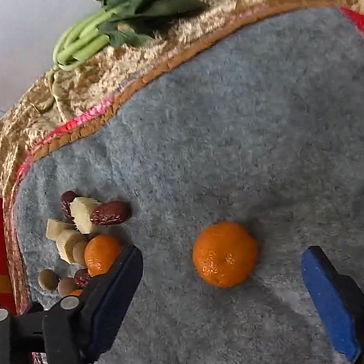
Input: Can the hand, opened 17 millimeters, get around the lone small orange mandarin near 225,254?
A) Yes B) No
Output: B)
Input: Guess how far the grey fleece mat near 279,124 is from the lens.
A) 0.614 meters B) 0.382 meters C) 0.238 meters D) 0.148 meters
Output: D)
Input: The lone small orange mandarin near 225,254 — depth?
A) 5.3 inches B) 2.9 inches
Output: A)
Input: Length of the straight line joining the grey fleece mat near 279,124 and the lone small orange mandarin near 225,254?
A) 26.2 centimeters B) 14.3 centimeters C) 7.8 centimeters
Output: C)
